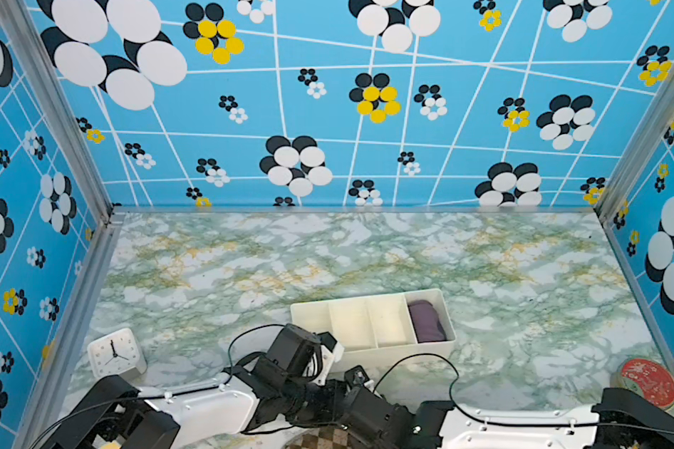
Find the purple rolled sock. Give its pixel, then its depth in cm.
(426, 321), 97.0 cm
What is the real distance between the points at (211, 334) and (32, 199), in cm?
43.1
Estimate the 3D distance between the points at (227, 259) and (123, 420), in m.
0.648
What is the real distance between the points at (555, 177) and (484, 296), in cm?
34.9
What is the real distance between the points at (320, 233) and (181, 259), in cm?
31.1
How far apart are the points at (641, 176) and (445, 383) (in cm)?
64.0
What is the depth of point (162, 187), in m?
1.228
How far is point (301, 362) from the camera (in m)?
0.745
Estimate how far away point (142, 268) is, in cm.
112.6
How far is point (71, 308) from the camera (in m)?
1.113
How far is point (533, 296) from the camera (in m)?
1.071
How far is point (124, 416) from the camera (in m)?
0.510
